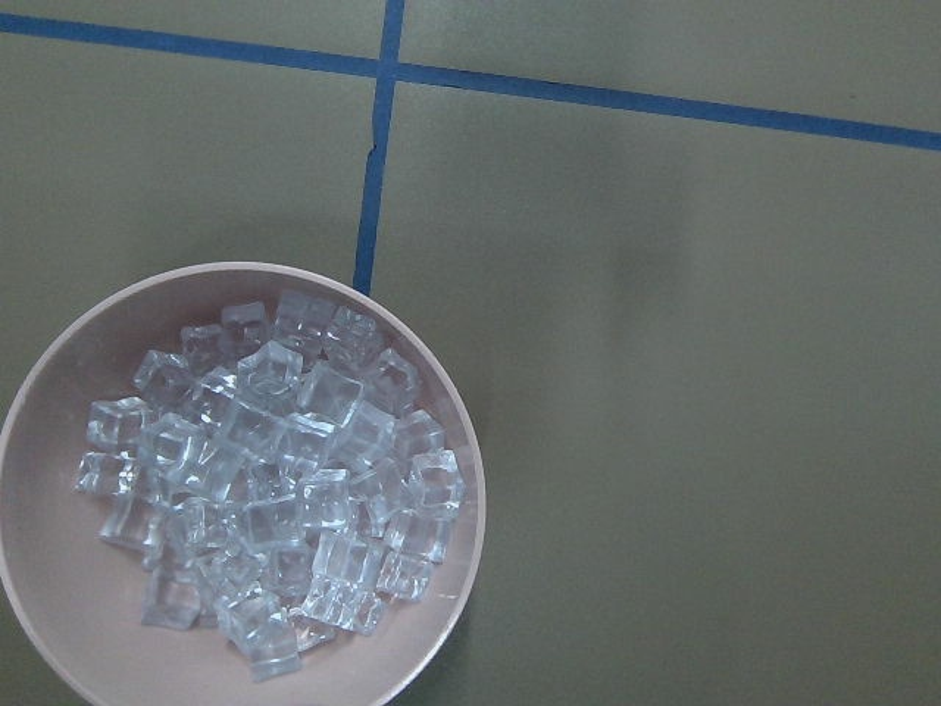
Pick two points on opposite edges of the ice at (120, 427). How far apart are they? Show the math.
True size ≈ 2.4 cm
Opposite edges: (120, 399), (120, 449)
Size in the image = 449 − 399 = 50 px
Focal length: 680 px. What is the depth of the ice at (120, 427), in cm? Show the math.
Depth = focal length × true size ÷ size in the image = 680 × 2.4 ÷ 50 = 32.6 cm
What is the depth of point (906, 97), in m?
0.39
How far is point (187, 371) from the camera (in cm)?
33.3
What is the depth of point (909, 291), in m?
0.39
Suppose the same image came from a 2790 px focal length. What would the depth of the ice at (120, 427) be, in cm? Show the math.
Depth = focal length × true size ÷ size in the image = 2790 × 2.4 ÷ 50 = 133.9 cm
